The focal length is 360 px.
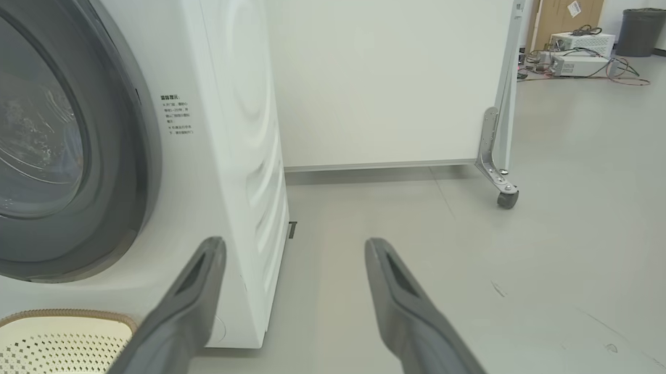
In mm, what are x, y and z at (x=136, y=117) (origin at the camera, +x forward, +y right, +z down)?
(370, -209, -76)

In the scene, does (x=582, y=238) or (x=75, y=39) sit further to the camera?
(x=582, y=238)

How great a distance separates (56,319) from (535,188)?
124.6cm

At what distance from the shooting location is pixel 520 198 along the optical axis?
109.7 centimetres

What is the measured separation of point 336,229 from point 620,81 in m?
2.043

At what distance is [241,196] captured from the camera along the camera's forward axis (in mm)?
507

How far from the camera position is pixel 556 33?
8.385 ft

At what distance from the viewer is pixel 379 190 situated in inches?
46.11

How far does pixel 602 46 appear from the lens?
91.89 inches

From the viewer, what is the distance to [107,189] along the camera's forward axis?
0.404 meters

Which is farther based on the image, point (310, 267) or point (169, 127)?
point (310, 267)

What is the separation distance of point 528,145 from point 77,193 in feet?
4.779

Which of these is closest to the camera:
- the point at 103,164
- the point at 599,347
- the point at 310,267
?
the point at 103,164

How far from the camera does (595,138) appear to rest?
147.0cm

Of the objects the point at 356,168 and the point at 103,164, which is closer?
the point at 103,164

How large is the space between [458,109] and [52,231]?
1.007 m

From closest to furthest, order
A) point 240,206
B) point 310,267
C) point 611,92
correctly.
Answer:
1. point 240,206
2. point 310,267
3. point 611,92

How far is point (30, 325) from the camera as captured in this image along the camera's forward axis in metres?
0.504

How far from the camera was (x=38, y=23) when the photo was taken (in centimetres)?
33.5

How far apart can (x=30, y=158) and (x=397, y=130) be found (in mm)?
903

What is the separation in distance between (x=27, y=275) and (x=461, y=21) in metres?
1.060

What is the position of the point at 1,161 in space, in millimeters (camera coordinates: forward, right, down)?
(474, -494, -45)

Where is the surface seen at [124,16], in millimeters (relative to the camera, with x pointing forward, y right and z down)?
(355, -208, -171)
